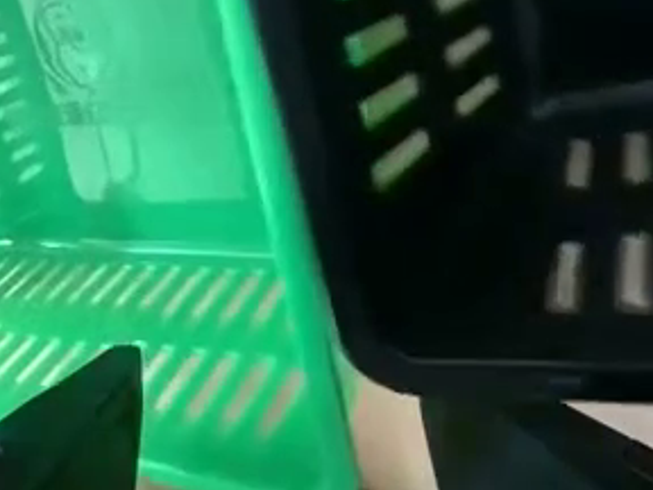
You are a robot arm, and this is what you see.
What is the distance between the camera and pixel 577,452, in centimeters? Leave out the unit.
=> 7.5
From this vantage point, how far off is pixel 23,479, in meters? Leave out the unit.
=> 0.062
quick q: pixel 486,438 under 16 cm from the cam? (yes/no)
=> yes
